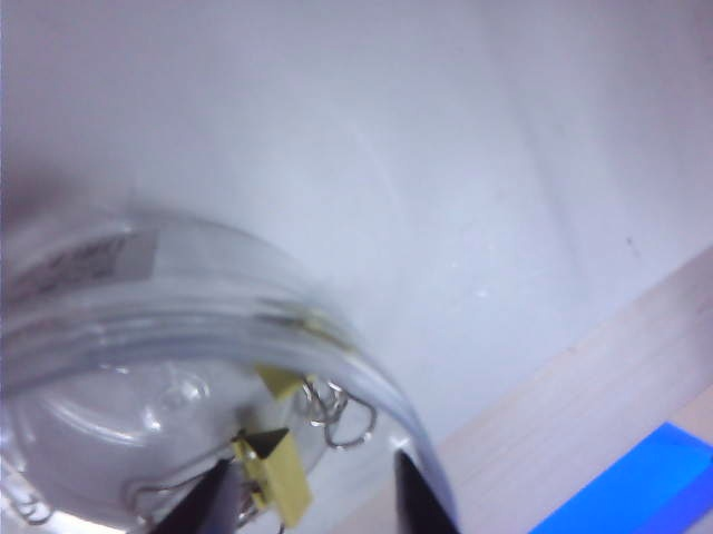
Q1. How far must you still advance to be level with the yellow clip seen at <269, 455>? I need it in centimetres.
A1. 2.3 centimetres

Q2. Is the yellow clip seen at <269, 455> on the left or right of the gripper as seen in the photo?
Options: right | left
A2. left

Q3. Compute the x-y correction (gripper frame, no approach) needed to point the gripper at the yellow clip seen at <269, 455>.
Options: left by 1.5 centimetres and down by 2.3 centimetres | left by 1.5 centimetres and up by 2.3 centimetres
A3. left by 1.5 centimetres and down by 2.3 centimetres

